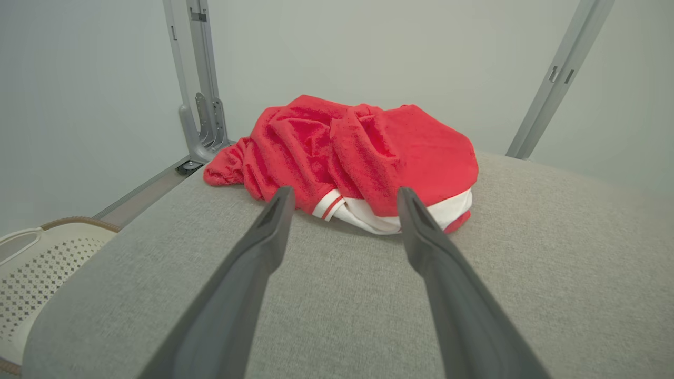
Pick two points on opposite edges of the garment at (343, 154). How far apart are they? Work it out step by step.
Real span ≈ 25.5 cm
Opposite edges: (253, 129), (471, 191)
Span in pixels = √((471 - 253)² + (191 - 129)²) = 227 px
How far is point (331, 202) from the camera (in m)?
0.244
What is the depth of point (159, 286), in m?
0.206
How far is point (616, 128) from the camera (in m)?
0.660
